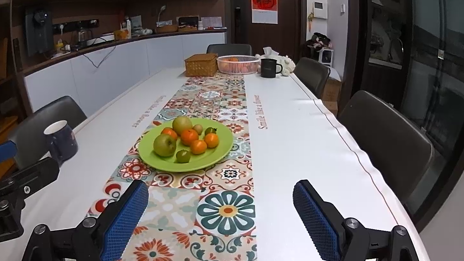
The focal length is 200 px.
width of the green apple @ (165, 146)?
=> about 48 mm
Report the depth value at the green apple @ (165, 146).
=> about 392 mm
